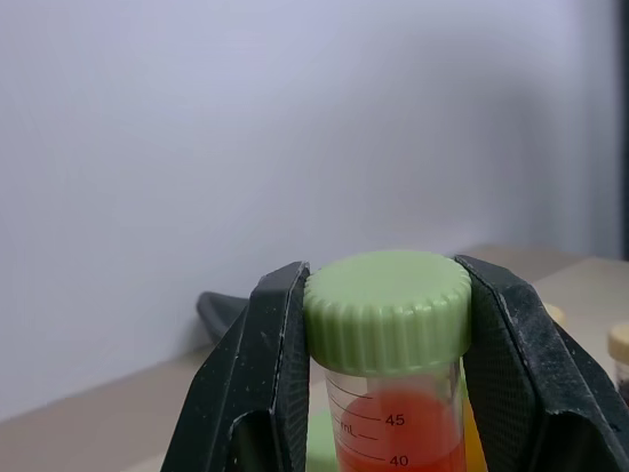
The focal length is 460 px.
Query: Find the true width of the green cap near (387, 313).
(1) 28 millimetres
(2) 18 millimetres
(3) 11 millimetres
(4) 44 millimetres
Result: (1)
